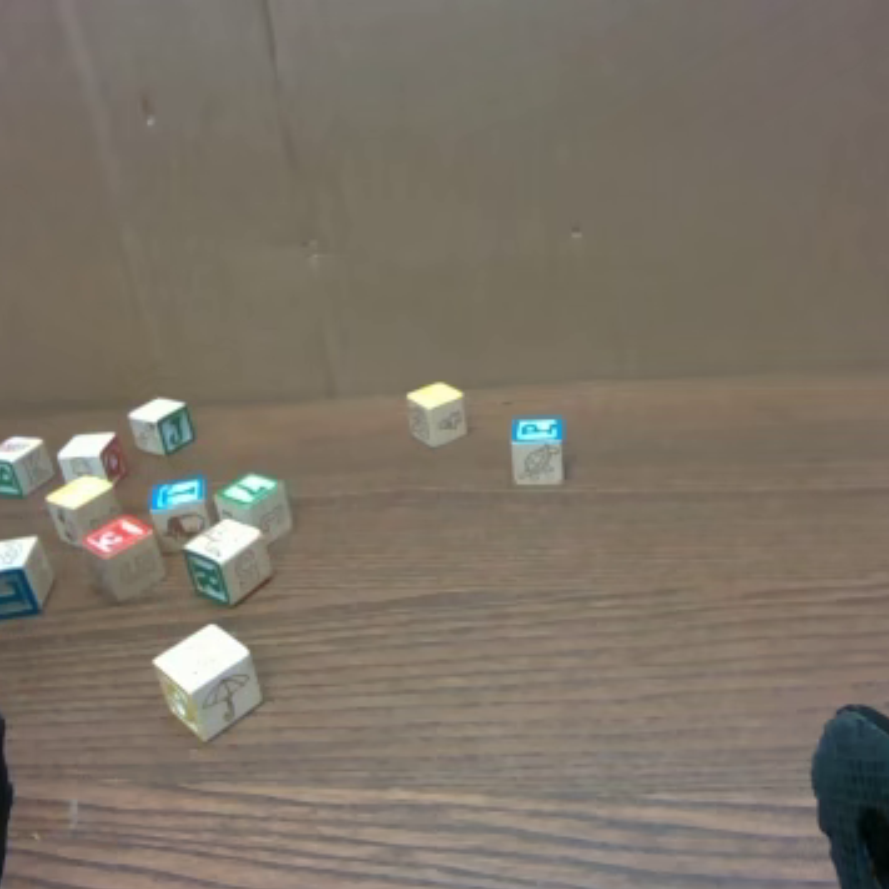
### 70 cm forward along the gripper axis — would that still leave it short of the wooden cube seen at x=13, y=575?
No.

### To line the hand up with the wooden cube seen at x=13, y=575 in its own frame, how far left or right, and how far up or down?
The sideways and vertical offset from the gripper's axis to the wooden cube seen at x=13, y=575 is 21.9 cm left and 16.4 cm down.

